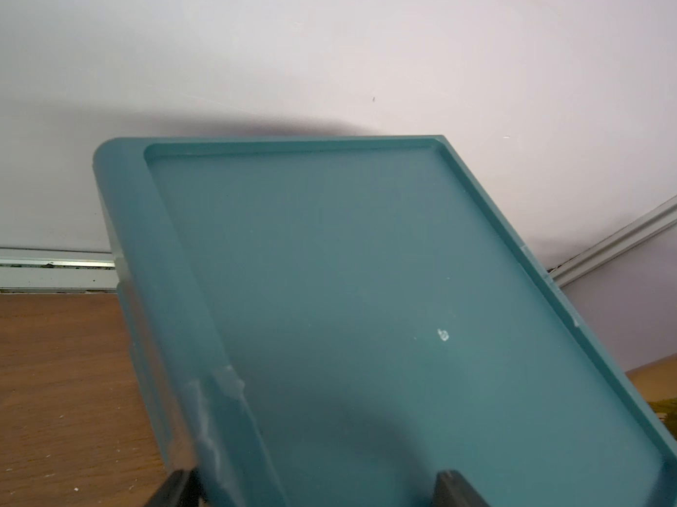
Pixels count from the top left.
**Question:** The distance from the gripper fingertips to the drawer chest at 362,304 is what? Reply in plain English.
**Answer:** 5.3 cm, roughly.

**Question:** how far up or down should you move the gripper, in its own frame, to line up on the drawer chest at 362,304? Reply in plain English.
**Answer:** It's 2.4 cm up in the gripper's frame.

